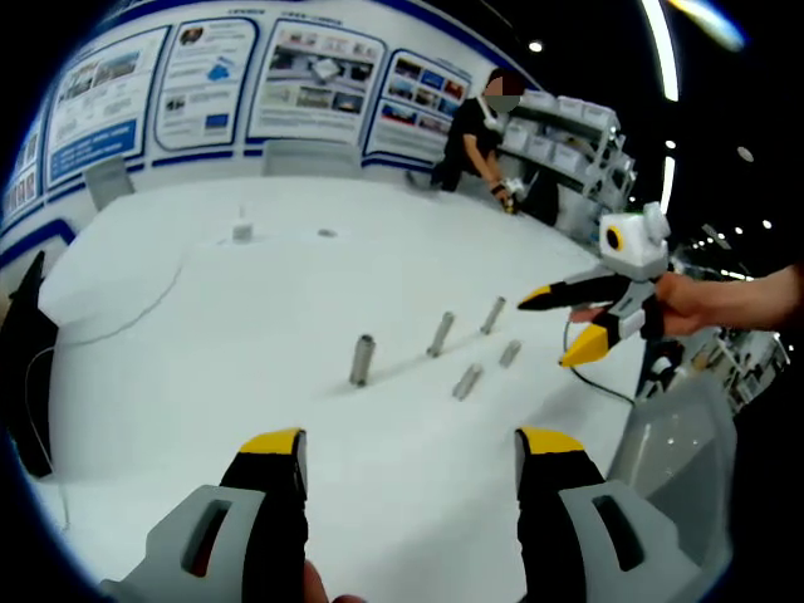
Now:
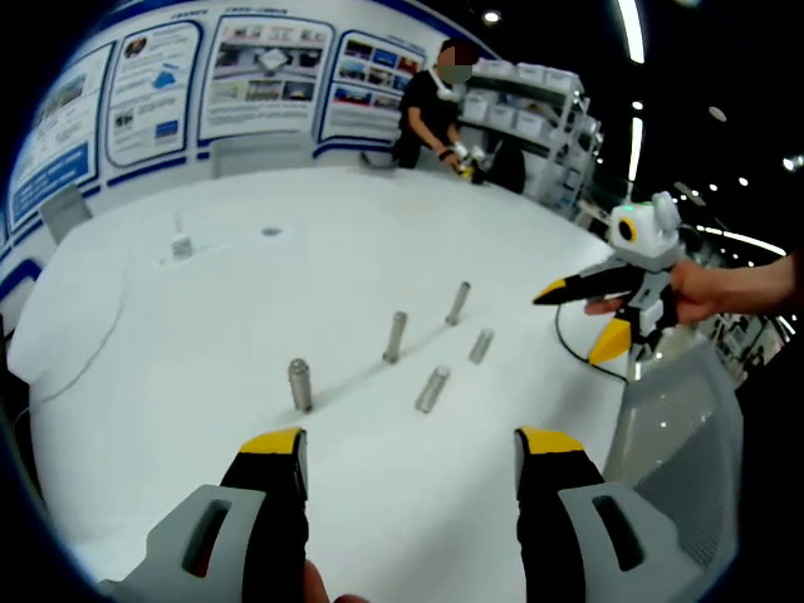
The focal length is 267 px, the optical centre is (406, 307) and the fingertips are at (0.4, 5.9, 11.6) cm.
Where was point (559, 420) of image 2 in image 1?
[572, 425]
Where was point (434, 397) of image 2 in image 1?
[468, 389]
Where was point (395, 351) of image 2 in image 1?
[438, 346]
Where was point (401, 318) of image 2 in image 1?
[449, 318]
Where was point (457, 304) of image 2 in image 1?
[492, 316]
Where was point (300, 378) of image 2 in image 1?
[365, 352]
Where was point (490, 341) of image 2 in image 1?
[518, 351]
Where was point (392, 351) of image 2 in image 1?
[436, 346]
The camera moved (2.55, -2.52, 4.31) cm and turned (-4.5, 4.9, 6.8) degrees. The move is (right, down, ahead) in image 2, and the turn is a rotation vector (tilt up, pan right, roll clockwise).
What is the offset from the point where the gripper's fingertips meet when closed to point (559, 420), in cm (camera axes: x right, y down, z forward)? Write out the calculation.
Match in image 1: (572, 425)
Lens distortion: significant, but it mostly cancels in the depth
Corrected for the turn = (572, 425) rotated by (4.5, -4.9, -6.8) degrees = (548, 378)
Shift in y = 378 - 420 = -42 px
Pixels from centre = 378 - 307 = 71 px
Depth = (focal length · move down - pixels from centre · move ahead) / shift = (267 · (-2.52) - 71 · 4.31) / (-42) = (-672.84 - 306.01) / (-42) = -978.85 / (-42) = 23.3 cm
Right of the camera ≈ 16.4 cm
Down from the camera ≈ 12.0 cm
Offset = (right, down, depth) - fingertips = (16.4, 12.0, 23.3) - (0.4, 5.9, 11.6) = (16.0, 6.1, 11.7) cm
Is that point where the fingertips would close? no
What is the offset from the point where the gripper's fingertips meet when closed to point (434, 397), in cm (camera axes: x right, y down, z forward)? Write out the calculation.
Match in image 1: (468, 389)
Lens distortion: small
Corrected for the turn = (468, 389) rotated by (4.5, -4.9, -6.8) degrees = (451, 359)
Shift in y = 359 - 397 = -38 px
Pixels from centre = 359 - 307 = 52 px
Depth = (focal length · move down - pixels from centre · move ahead) / shift = (267 · (-2.52) - 52 · 4.31) / (-38) = (-672.84 - 224.12) / (-38) = -896.96 / (-38) = 23.6 cm
Right of the camera ≈ 2.6 cm
Down from the camera ≈ 8.3 cm
Offset = (right, down, depth) - fingertips = (2.6, 8.3, 23.6) - (0.4, 5.9, 11.6) = (2.2, 2.4, 12.0) cm
Is that point where the fingertips would close? no
